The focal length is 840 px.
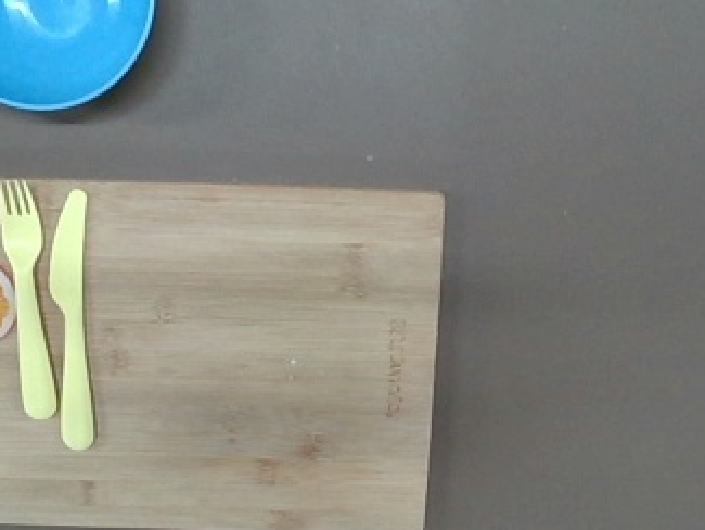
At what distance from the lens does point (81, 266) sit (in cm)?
53.4

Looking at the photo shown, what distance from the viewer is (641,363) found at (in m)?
0.582

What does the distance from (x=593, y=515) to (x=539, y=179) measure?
0.794 feet

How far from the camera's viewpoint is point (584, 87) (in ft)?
1.795

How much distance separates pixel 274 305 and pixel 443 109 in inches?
6.57

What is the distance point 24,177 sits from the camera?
0.537 meters

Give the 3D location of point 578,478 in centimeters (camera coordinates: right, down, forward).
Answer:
(15.8, 15.0, 59.4)

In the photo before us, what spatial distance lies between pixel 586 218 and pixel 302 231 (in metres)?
0.188

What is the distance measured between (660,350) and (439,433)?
16.1 cm

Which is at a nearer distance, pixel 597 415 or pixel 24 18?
pixel 24 18

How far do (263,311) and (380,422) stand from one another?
0.359 feet

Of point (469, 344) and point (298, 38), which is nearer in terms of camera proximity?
point (298, 38)

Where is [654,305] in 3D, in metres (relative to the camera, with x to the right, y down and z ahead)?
(0.203, 0.027, 0.575)

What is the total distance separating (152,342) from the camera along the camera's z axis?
54.8 cm

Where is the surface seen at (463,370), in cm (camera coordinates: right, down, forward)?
(7.5, 7.2, 57.5)

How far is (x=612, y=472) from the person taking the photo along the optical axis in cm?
59.4

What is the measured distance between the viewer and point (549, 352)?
0.576m

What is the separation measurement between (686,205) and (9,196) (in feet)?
1.442

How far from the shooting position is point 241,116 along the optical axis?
21.18 inches

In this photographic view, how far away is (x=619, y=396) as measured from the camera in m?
0.585
